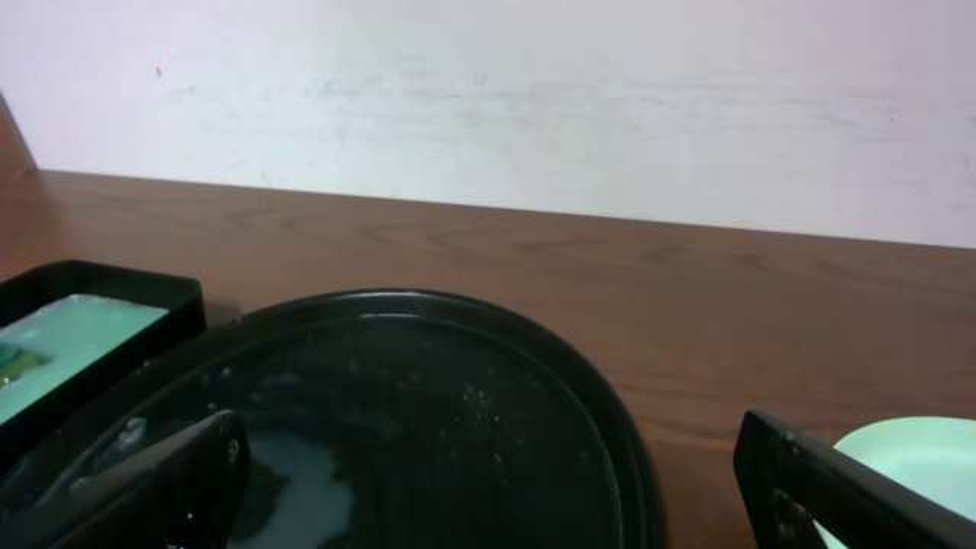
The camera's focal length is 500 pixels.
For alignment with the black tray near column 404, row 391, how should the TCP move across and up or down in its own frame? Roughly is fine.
left 6 cm; down 14 cm
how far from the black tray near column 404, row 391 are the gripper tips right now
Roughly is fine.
26 cm
